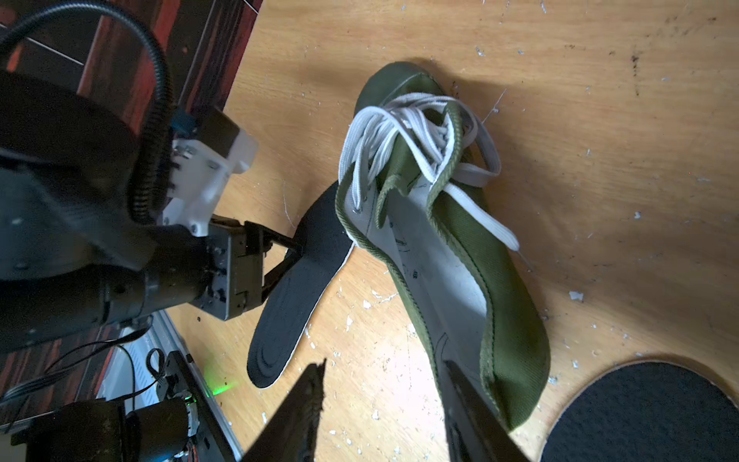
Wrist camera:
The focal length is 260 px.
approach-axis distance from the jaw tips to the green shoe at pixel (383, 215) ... 9cm
